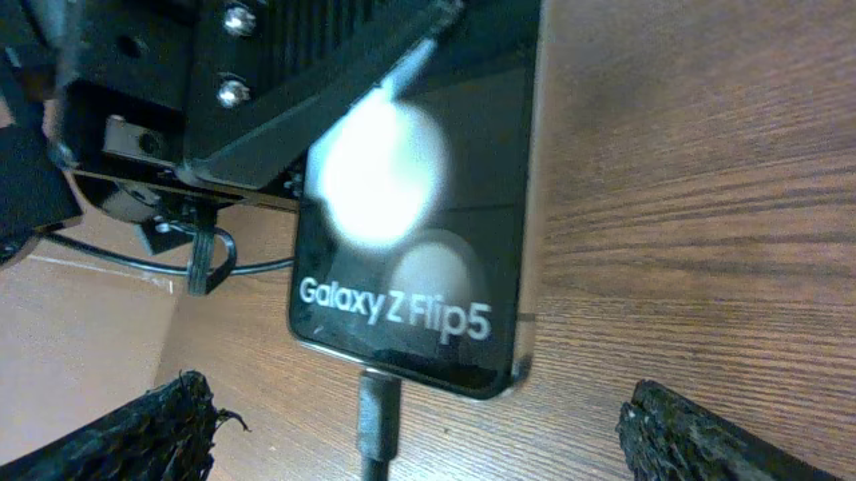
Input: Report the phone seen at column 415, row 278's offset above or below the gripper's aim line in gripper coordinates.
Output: 2.4cm up
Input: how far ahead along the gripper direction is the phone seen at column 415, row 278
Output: ~1.0cm
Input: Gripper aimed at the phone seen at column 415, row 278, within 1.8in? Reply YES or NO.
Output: YES
